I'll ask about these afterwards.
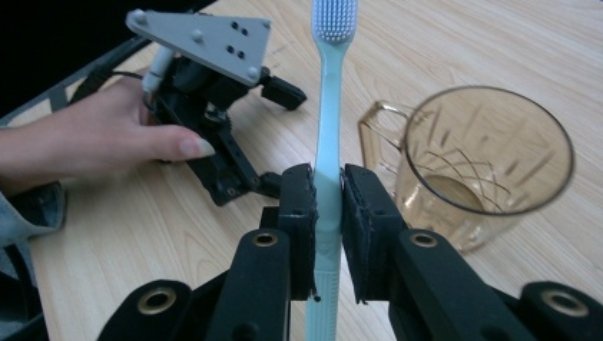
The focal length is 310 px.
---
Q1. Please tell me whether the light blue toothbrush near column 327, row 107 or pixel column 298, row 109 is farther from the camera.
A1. It's pixel column 298, row 109.

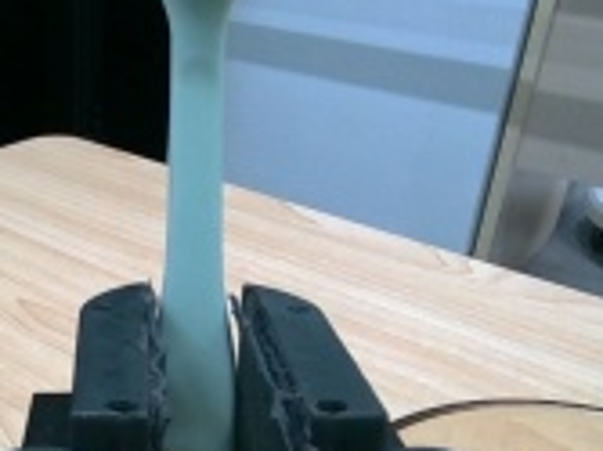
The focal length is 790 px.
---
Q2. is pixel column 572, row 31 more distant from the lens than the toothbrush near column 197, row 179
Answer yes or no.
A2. yes

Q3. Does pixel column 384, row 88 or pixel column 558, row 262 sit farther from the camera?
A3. It would be pixel column 558, row 262.

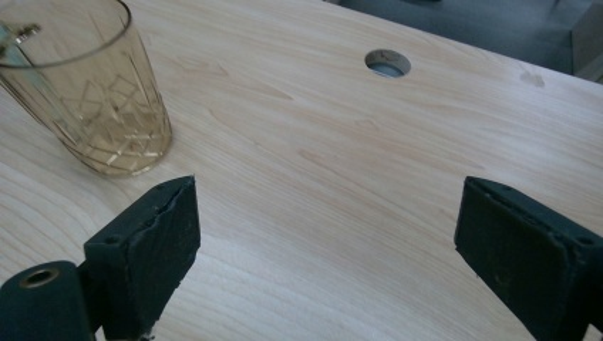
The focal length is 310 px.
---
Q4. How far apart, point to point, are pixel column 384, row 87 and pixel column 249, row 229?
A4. About 19.5 cm apart.

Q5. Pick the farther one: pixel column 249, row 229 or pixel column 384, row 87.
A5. My answer is pixel column 384, row 87.

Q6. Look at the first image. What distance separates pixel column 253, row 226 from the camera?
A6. Depth: 26.0 cm.

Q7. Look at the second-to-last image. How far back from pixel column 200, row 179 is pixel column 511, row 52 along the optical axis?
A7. About 129.4 cm.

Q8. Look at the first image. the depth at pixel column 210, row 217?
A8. About 27.1 cm.

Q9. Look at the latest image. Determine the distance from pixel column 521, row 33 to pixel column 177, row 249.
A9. approx 191.7 cm

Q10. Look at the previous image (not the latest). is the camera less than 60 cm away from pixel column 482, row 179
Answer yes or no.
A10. no

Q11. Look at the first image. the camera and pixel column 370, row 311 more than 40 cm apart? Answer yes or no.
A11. no

